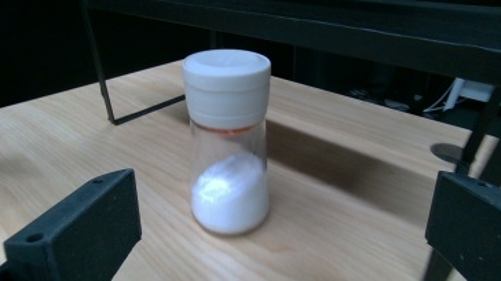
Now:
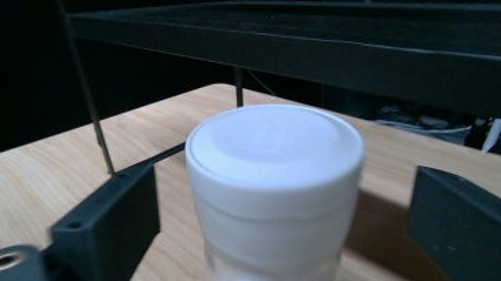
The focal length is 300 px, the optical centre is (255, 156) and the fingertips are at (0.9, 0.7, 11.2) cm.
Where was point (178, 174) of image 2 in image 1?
[164, 122]
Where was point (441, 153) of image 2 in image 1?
[368, 111]
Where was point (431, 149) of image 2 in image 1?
[362, 109]
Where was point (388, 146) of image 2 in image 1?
[330, 106]
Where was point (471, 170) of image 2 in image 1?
[386, 122]
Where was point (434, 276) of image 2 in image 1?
[341, 179]
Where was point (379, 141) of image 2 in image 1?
[324, 103]
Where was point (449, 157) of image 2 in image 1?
[373, 114]
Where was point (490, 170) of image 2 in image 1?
[400, 122]
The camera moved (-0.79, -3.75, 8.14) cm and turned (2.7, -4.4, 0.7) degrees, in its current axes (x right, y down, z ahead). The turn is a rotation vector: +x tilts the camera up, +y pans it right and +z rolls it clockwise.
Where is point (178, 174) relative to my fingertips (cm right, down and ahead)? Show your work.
In image 1: (164, 122)
Lens distortion: small
With the camera's turn undone = (164, 122) rotated by (-2.7, 4.4, -0.7) degrees = (189, 138)
Parallax in y = 138 - 174 = -36 px
Pixels from centre = 138 - 156 = -18 px
Depth = (focal length * move down - pixels from centre * move ahead) / parallax = (300 * (-3.75) - (-18) * 8.14) / (-36) = (-1125 - (-146.52)) / (-36) = -978.48 / (-36) = 27.2 cm
Right of the camera = (x - centre x) * depth / focal length = (178 - 255) * 27.2 / 300 = -7.0 cm
Down from the camera = (y - centre y) * depth / focal length = (174 - 156) * 27.2 / 300 = 1.6 cm
Offset = (right, down, depth) - fingertips = (-7.0, 1.6, 27.2) - (0.9, 0.7, 11.2) = (-7.9, 0.9, 16.0) cm
Between the fingers? no
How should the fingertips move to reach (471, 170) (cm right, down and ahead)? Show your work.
In image 1: (386, 122)
Lens distortion: small
With the camera's turn undone = (386, 122) rotated by (-2.7, 4.4, -0.7) degrees = (413, 133)
Parallax in x = 413 - 471 = -58 px
Pixels from centre = 413 - 255 = 158 px
Depth = (focal length * move right - pixels from centre * move ahead) / parallax = (300 * (-0.79) - 158 * 8.14) / (-58) = (-237 - 1286.12) / (-58) = -1523.12 / (-58) = 26.3 cm
Right of the camera ~ 19.1 cm
Down from the camera ~ 1.2 cm
Offset = (right, down, depth) - fingertips = (19.1, 1.2, 26.3) - (0.9, 0.7, 11.2) = (18.2, 0.5, 15.1) cm
Between the fingers? no
